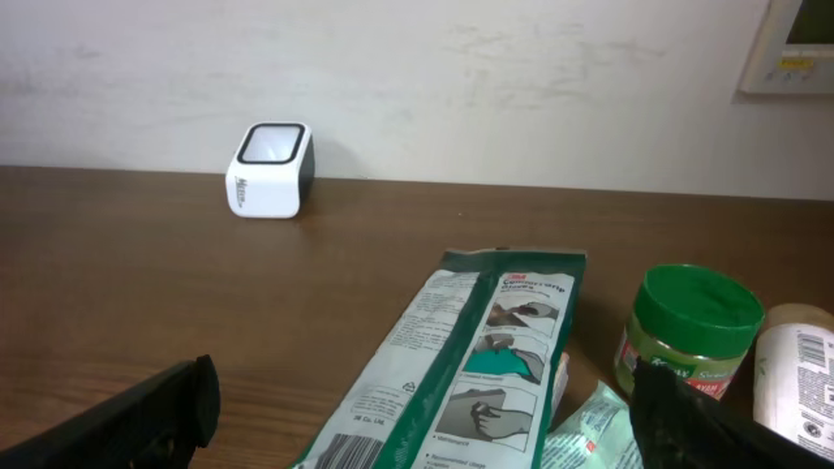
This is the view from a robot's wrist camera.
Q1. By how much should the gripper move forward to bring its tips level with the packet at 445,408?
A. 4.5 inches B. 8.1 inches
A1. A.

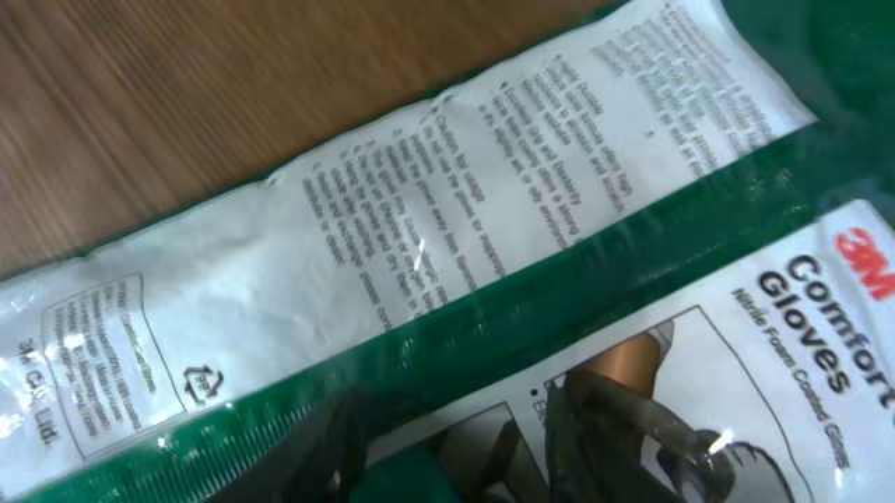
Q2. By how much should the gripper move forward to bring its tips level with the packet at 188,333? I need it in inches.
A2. 0.4 inches.

